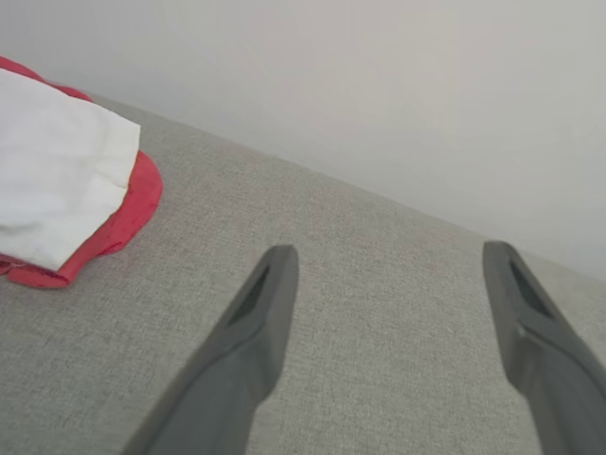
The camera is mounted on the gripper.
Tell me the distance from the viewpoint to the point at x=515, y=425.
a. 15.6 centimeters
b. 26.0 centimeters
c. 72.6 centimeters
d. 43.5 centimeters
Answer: b
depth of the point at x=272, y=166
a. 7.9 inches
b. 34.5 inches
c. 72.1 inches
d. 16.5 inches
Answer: d
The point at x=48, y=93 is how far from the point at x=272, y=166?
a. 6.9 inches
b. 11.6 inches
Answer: a
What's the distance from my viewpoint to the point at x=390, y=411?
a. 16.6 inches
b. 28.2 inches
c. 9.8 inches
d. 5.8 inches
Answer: c
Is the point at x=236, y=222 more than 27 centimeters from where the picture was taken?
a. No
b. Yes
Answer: b
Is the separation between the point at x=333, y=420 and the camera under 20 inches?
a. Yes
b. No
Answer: a
